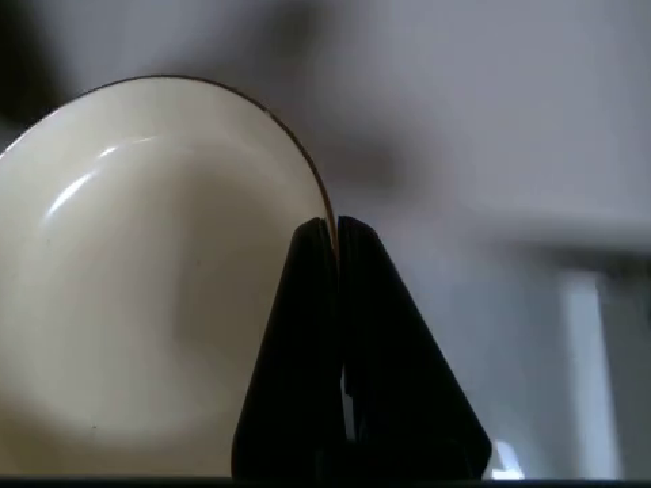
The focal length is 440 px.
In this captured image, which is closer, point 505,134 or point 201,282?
point 201,282

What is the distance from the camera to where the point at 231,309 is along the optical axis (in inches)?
6.32

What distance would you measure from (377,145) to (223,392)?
15.8cm

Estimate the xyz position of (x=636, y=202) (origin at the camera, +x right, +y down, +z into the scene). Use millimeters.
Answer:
(147, -20, 217)

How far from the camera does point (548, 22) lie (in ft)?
0.78

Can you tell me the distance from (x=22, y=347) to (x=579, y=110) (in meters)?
0.27

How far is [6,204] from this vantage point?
16.7cm

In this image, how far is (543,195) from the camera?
227mm

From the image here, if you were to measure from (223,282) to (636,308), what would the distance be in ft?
0.67

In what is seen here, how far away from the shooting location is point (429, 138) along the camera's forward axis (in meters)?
0.24

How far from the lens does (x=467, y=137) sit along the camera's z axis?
24.0cm

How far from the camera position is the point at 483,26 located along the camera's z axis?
0.25 m

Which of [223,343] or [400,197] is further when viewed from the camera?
[400,197]

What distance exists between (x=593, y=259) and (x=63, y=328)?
0.785 feet

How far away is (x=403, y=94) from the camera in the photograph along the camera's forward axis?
0.826 ft

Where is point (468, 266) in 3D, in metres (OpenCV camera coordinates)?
(0.073, 0.011, 0.230)

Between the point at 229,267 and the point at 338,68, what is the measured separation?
0.512 feet

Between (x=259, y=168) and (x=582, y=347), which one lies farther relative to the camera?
(x=582, y=347)

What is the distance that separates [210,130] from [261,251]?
0.05m

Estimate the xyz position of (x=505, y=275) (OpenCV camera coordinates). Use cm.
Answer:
(8.9, 1.6, 22.7)

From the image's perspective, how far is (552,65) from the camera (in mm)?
235
